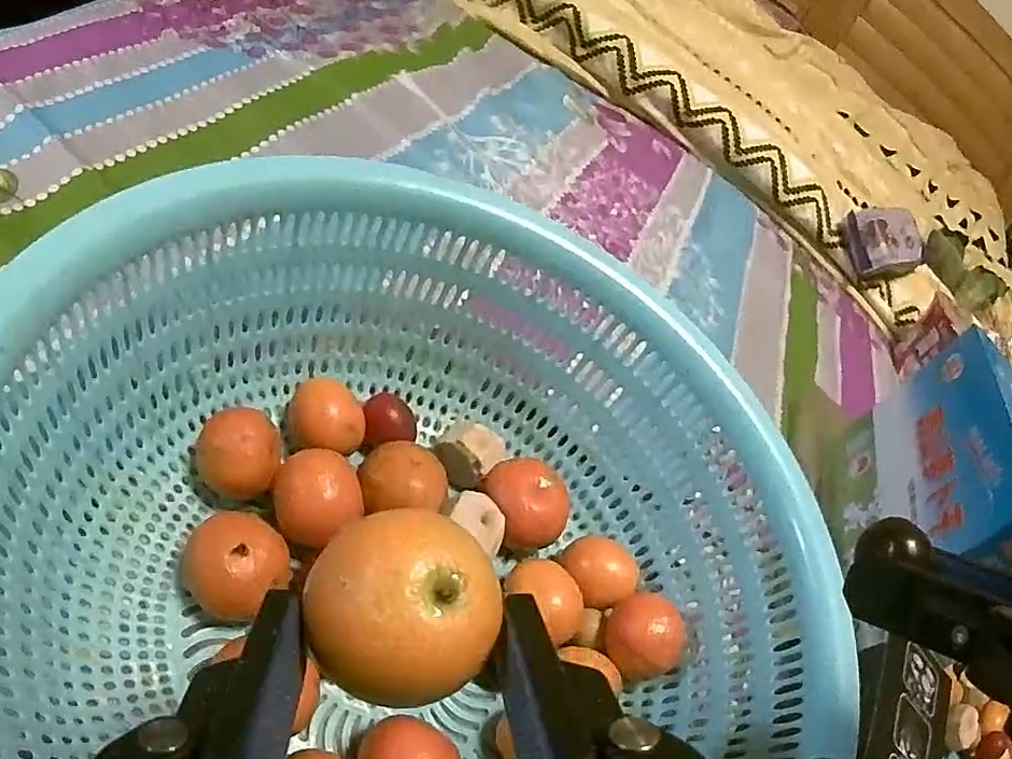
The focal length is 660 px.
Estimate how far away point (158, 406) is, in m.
0.27
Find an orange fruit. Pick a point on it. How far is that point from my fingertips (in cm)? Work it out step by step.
Where the fingertips would meet: pixel (407, 617), depth ≈ 13.1 cm
Orange fruit: pixel (401, 605), depth ≈ 10.3 cm
Forward = object depth − fingertip depth = 10.3 − 13.1 = -2.8 cm
Right of the fingertips ≈ -0.1 cm
Down from the fingertips ≈ -0.9 cm
Straight-line distance = √(forward² + right² + down²) = √((-2.8)² + (-0.1)² + (-0.9)²) = 2.9 cm
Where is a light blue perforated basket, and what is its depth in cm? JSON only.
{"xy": [1, 395], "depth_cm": 17.1}
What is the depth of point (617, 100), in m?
0.68
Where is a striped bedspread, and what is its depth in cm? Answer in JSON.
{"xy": [66, 115], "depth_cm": 36.7}
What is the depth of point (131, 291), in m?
0.22
